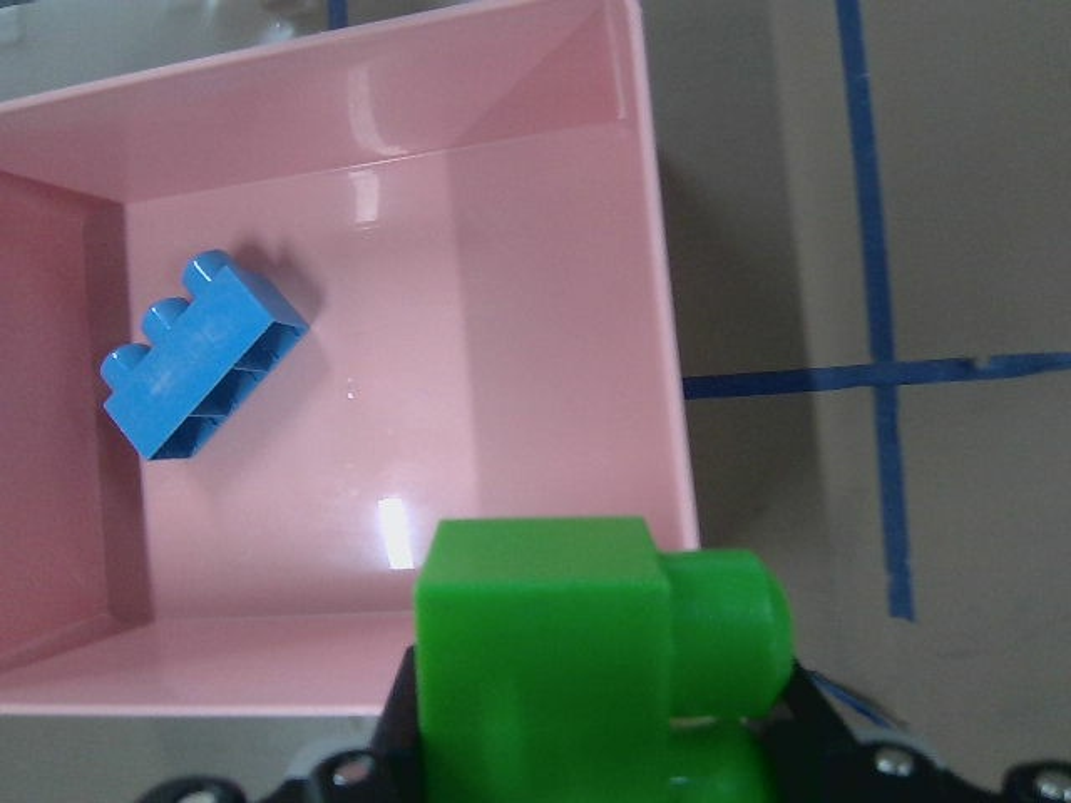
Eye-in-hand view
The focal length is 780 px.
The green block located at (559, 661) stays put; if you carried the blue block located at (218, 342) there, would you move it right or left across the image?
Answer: right
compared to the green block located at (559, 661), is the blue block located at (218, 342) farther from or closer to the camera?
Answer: farther
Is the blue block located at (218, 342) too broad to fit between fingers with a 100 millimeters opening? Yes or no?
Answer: no
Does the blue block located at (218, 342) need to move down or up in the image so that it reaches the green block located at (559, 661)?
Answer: down
